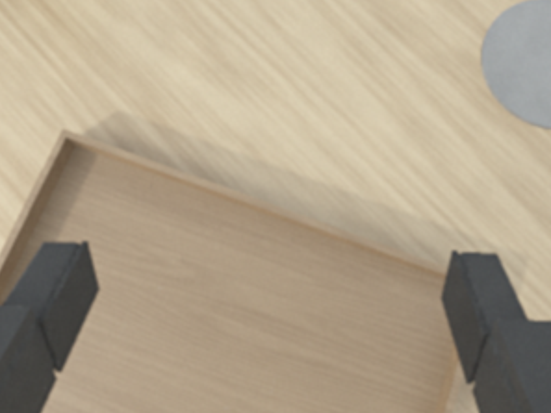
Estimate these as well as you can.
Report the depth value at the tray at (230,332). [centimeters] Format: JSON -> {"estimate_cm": 33.8}
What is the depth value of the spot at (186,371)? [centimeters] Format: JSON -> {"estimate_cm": 33.3}
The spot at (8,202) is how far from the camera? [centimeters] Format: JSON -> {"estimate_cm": 35.9}
